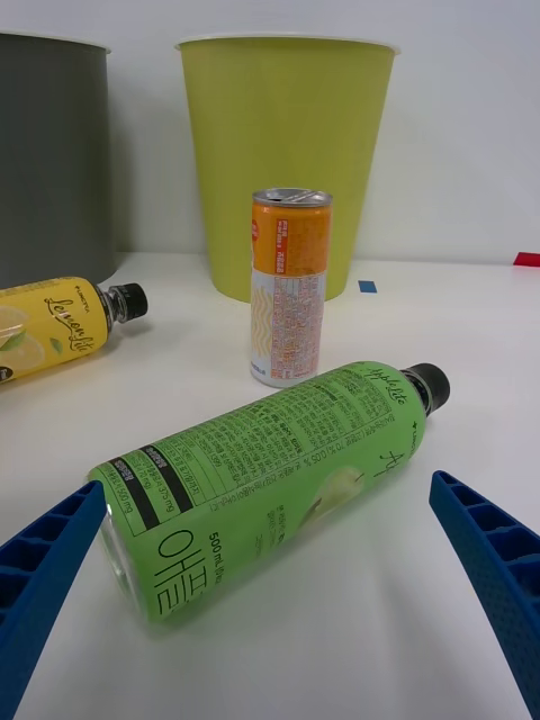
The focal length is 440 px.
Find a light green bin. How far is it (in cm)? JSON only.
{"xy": [248, 116], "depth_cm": 36.0}
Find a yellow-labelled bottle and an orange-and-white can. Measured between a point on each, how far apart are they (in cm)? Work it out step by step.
Yellow-labelled bottle: at (47, 323), depth ≈ 31.4 cm
Orange-and-white can: at (291, 239), depth ≈ 26.9 cm
Offset in the image plane ≈ 17.8 cm
Depth offset = 31.4 - 26.9 = 4.5 cm
Distance = √(offset in the image plane² + depth offset²) = √(17.8² + 4.5²) = 18.4 cm
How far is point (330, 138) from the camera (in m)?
0.374
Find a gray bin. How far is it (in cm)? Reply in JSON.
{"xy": [55, 155], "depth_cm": 40.7}
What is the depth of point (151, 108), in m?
0.521
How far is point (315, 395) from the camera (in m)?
0.211
